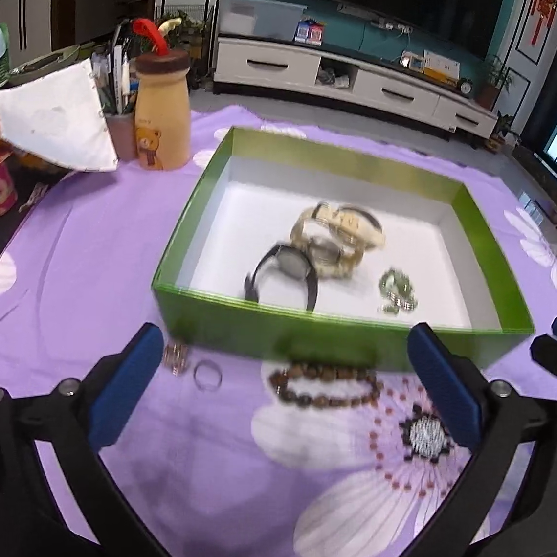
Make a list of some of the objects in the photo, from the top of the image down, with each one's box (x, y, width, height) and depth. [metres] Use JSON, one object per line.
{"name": "beige bottle", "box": [135, 49, 56, 121], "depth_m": 0.292}
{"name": "white box", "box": [424, 50, 36, 31], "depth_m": 1.720}
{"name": "pen holder", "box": [105, 113, 33, 49], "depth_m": 0.309}
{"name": "green box", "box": [152, 128, 382, 243], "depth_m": 0.165}
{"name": "beige wristwatch", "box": [290, 203, 95, 75], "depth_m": 0.231}
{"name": "black wristwatch", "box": [245, 243, 73, 69], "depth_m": 0.246}
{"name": "silver ring", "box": [387, 291, 31, 21], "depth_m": 0.260}
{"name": "brown bead bracelet", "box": [269, 363, 115, 46], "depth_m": 0.193}

